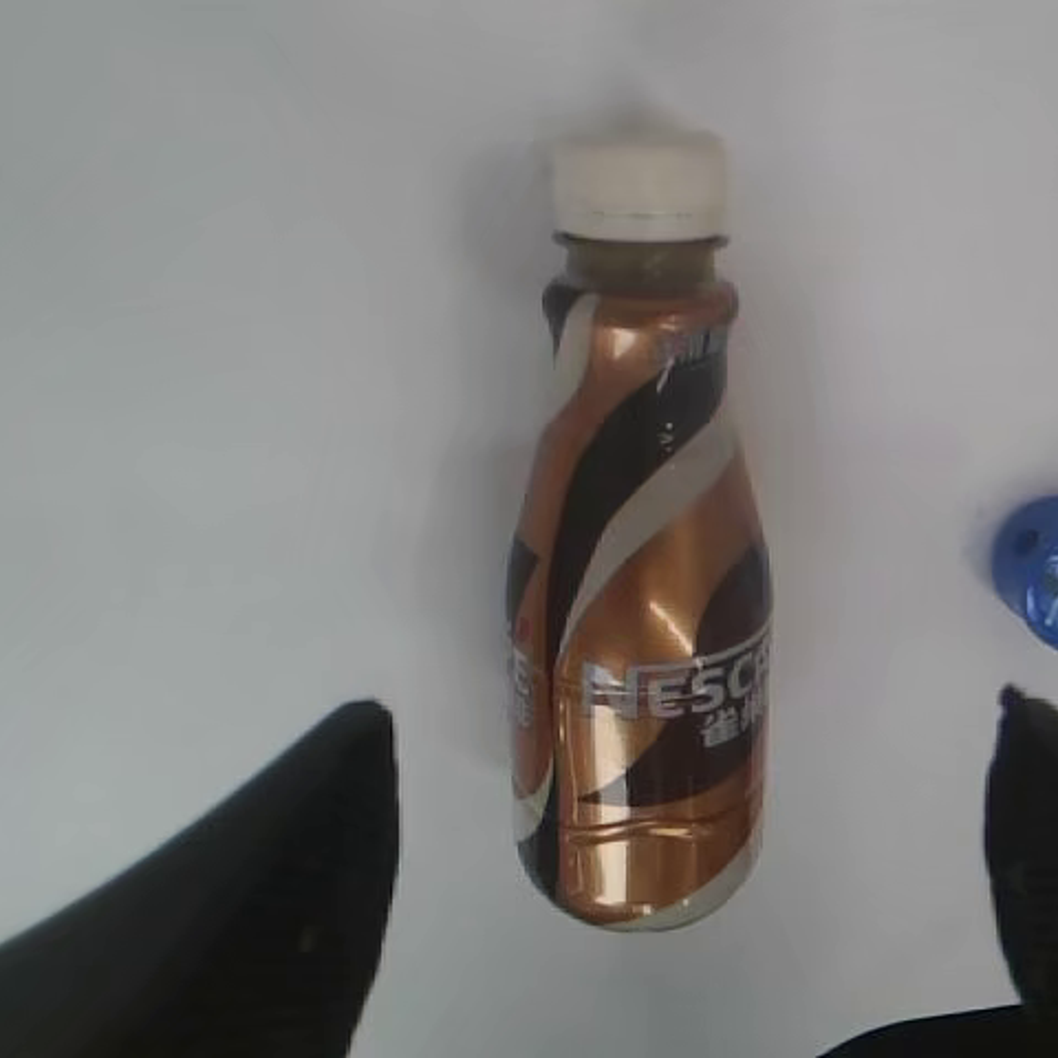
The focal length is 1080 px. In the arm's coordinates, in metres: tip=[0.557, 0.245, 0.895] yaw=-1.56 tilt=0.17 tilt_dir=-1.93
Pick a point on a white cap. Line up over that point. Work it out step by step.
White cap: at (638, 186)
Going straight down, the gripper lands at: (615, 467)
Error right in the picture ~ 0.006 m
Error up in the picture ~ 0.050 m
Picture right, in the arm's axes = (cos(yaw), sin(yaw)) = (cos(-1.56), sin(-1.56)) = (0.011, -1.000)
Picture up, in the arm's axes = (-sin(yaw), cos(yaw)) = (1.000, 0.011)
Move = error right * picture right + error up * picture up = 0.006 * (0.011, -1.000) + 0.050 * (1.000, 0.011) = (0.050, -0.005) m
New position = tip + move = (0.557, 0.245) + (0.050, -0.005) = (0.607, 0.240) m
Length of the move = sqrt(0.050**2 + (-0.005)**2) = 0.050 m
Lined up before moving (within 0.02 m)? 0.050 >= 0.02, so no
